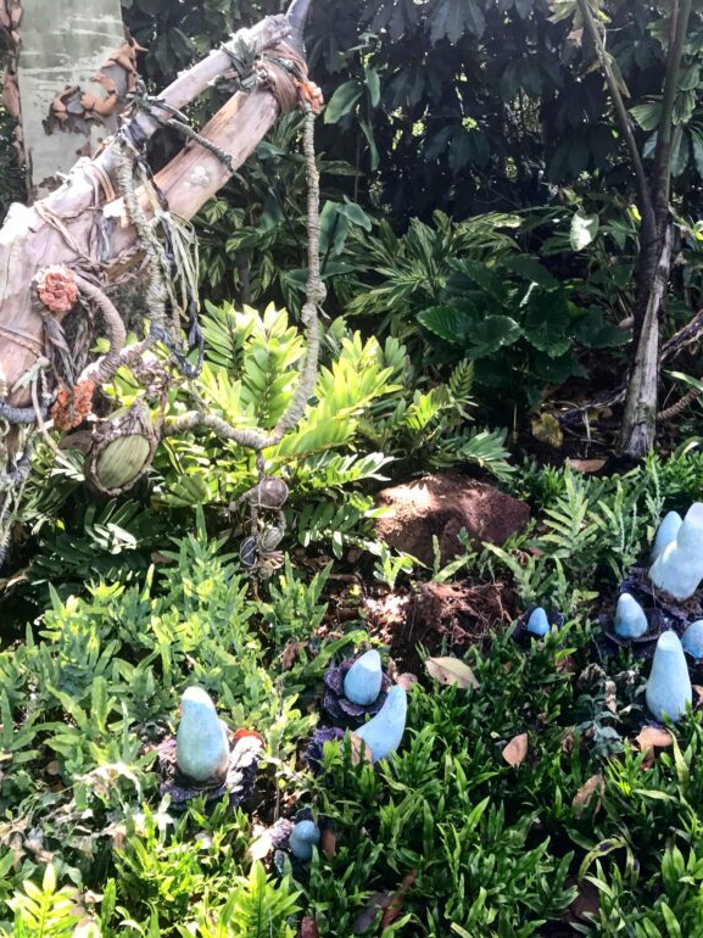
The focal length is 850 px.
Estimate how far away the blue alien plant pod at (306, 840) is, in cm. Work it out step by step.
Opposite edges: (304, 819), (304, 861)
True size: about 7.7 cm
Apparent size = 861 - 819 = 42 px
Distance = focal length * true size / apparent size = 850 * 7.7 / 42 = 155.8 cm
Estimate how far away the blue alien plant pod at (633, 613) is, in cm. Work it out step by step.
Opposite edges: (628, 593), (628, 639)
True size: about 10.9 cm
Apparent size = 639 - 593 = 46 px
Distance = focal length * true size / apparent size = 850 * 10.9 / 46 = 201.4 cm
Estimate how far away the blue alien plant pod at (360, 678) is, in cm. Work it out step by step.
Opposite edges: (367, 650), (366, 706)
True size: about 11.6 cm
Apparent size = sqrt((367 - 366)^2 + (706 - 650)^2) = 56 px
Distance = focal length * true size / apparent size = 850 * 11.6 / 56 = 176.1 cm
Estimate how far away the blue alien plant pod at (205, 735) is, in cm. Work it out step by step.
Opposite edges: (202, 688), (202, 784)
True size: about 17.2 cm
Apparent size = 784 - 688 = 96 px
Distance = focal length * true size / apparent size = 850 * 17.2 / 96 = 152.3 cm
